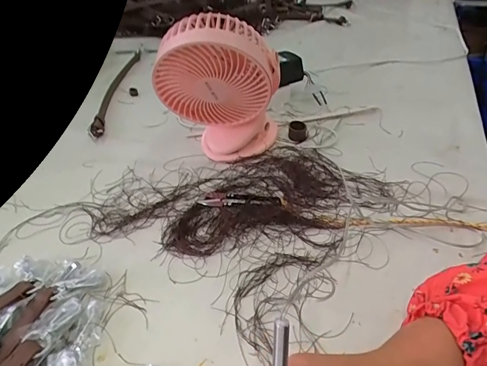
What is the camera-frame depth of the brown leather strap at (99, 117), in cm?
66.2
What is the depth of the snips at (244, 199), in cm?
45.7
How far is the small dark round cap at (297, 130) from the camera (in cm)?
54.5
